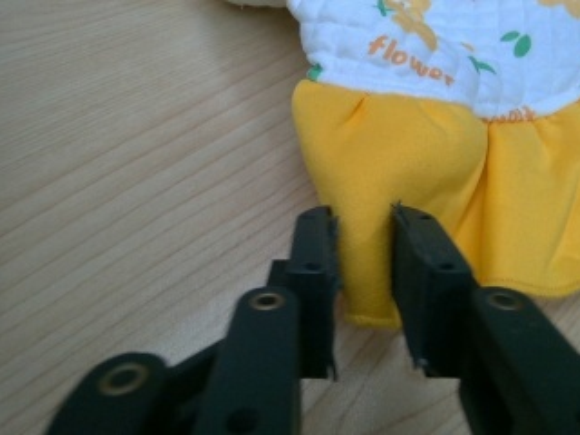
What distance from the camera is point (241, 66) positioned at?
180mm

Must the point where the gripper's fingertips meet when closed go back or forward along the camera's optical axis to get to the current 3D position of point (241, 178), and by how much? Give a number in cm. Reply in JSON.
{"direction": "forward", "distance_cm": 3.9}

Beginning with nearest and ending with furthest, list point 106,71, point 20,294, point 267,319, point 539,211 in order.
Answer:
point 267,319, point 539,211, point 20,294, point 106,71

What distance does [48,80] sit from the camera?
0.18 m

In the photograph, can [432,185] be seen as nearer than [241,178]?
Yes

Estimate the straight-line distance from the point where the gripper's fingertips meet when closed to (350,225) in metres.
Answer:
0.01

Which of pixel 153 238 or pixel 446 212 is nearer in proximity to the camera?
pixel 446 212

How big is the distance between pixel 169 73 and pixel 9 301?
0.11 metres

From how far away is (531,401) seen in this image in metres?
0.05

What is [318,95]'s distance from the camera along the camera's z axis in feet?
0.41

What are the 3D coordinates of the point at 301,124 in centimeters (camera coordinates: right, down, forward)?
(0.4, -2.9, 12.2)

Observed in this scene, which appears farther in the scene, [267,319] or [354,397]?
[354,397]

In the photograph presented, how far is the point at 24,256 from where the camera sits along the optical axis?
0.461 feet

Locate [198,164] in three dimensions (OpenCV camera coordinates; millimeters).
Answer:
(-35, -21, 155)

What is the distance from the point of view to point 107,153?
160mm

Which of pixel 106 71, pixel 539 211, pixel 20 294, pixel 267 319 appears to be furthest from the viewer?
pixel 106 71

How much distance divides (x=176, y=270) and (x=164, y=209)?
25 mm

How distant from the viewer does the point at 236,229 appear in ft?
0.46

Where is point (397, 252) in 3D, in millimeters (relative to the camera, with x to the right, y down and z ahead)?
(26, 8, 92)

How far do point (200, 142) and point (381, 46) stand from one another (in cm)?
7.8

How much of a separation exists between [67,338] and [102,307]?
1.3cm

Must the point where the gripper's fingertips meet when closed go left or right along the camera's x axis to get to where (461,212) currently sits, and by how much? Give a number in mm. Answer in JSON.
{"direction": "right", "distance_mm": 33}

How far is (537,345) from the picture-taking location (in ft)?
0.18

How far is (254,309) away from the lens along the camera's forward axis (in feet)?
0.22

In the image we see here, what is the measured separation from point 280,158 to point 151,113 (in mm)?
59

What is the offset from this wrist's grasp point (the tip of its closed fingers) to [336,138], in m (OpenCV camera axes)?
(-0.005, -0.031, 0.003)

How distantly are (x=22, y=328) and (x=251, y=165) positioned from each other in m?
0.09
